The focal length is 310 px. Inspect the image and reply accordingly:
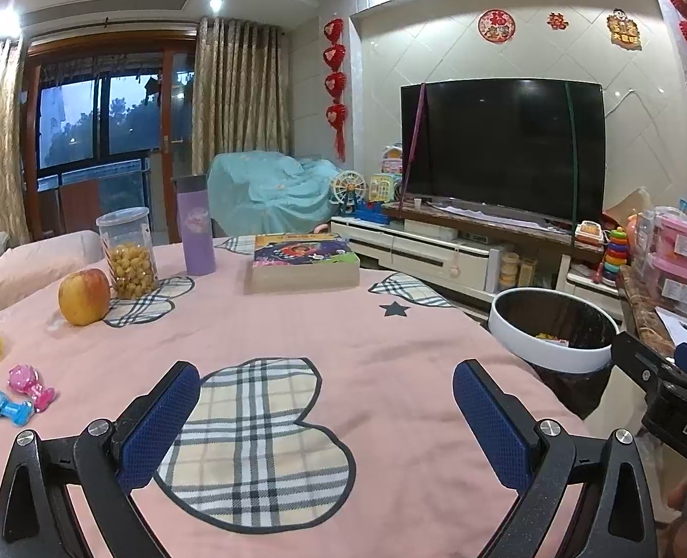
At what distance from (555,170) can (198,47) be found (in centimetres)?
278.1

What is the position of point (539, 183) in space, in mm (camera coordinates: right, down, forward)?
(938, -446, 1208)

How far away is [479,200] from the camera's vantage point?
1.498 metres

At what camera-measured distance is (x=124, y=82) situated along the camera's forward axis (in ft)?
7.962

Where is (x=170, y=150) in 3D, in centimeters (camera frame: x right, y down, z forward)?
(-150.0, -113.3, 224.8)

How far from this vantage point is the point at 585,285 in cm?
100.2

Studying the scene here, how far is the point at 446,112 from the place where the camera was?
4.816 ft

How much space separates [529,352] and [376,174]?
1.876 metres

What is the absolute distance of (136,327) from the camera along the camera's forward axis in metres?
0.349

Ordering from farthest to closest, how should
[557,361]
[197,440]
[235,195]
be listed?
1. [235,195]
2. [557,361]
3. [197,440]

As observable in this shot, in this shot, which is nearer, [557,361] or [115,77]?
[557,361]

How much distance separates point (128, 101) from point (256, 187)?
2.456 m

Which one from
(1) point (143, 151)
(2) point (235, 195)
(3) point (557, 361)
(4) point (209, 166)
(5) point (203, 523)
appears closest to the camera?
(5) point (203, 523)

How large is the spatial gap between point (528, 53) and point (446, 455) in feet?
6.286

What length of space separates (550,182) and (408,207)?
809 mm

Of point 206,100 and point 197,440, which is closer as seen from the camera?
point 197,440

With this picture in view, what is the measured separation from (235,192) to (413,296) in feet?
6.518

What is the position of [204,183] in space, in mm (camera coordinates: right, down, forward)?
(-256, -178, 512)

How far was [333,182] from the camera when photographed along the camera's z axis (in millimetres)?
2060

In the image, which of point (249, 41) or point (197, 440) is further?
point (249, 41)

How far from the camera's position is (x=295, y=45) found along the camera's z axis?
240.8cm

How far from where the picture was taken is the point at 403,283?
52.1 centimetres

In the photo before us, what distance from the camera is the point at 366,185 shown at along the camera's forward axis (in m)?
2.089
